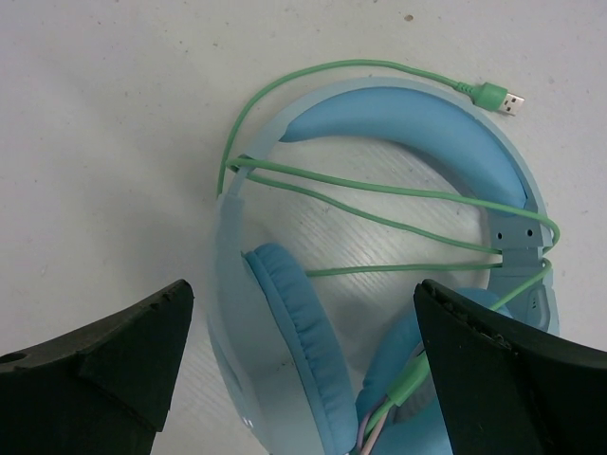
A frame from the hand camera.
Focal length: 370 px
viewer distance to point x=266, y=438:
165 millimeters.
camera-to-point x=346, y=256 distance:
245 millimeters.
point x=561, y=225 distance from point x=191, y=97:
262 millimeters.
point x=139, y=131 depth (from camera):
230 millimeters.
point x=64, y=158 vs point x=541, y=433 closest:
Point x=541, y=433.
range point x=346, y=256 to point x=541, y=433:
177 millimeters.
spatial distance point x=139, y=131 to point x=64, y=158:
49 millimeters.
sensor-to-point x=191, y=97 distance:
232 millimeters.
